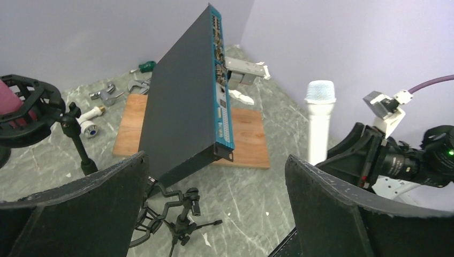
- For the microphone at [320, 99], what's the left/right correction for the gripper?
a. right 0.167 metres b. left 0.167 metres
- a. right 0.167 metres
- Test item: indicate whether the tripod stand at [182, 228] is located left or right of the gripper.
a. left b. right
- a. left
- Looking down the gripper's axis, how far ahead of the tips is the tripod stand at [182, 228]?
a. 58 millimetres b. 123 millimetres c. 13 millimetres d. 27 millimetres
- a. 58 millimetres
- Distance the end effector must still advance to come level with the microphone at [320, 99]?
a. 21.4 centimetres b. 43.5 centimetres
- a. 21.4 centimetres
